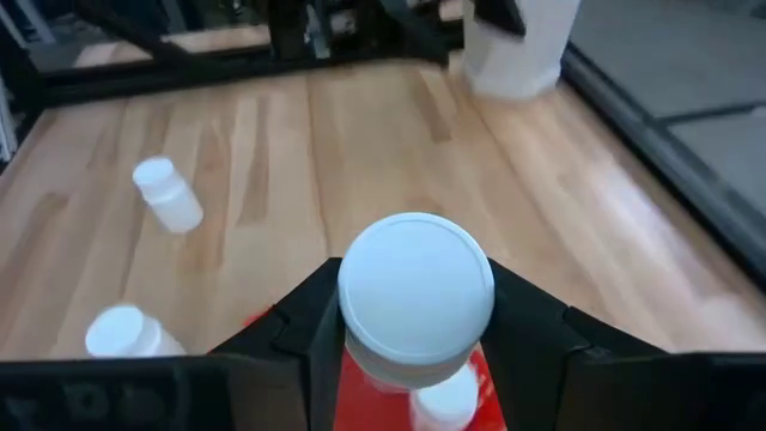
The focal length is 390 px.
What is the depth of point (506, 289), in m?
0.09
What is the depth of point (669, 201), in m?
0.39
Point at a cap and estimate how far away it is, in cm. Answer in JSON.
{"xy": [415, 281], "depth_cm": 8.6}
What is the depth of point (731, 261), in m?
0.34
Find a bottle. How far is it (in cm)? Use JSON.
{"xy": [165, 190], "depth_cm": 35.3}
